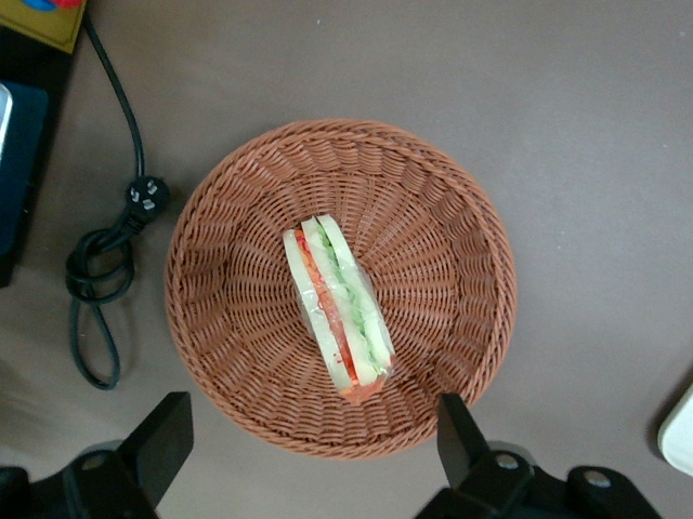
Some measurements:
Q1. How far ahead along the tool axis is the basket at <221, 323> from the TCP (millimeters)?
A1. About 230 millimeters

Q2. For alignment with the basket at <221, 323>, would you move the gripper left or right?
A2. Left

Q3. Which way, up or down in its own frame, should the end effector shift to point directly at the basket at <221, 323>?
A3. Down

